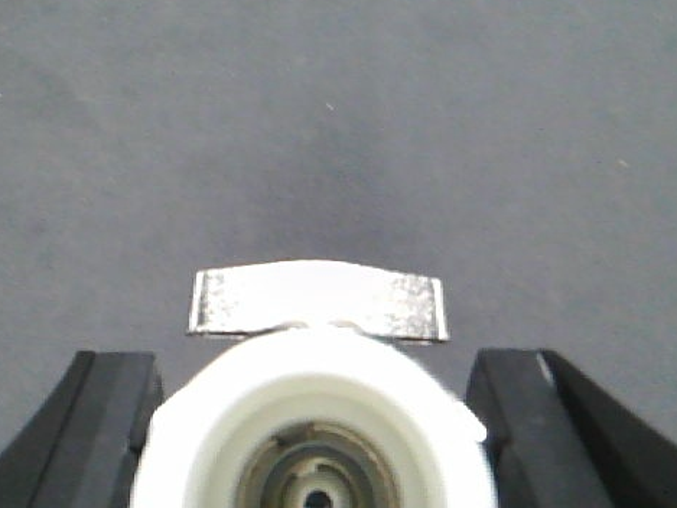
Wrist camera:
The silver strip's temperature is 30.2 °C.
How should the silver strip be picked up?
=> Gently, gripping it by its long edges.
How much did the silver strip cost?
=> The photo can't show what it cost.
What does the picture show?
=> A shiny silver strip lies on a plain dark grey surface, just beyond a round white part with a hollow centre and between two dark gripper fingers.
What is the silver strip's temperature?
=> 30.2 °C
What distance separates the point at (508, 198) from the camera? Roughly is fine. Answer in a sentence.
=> The photo places the point at (508, 198) at a depth of 55 cm.
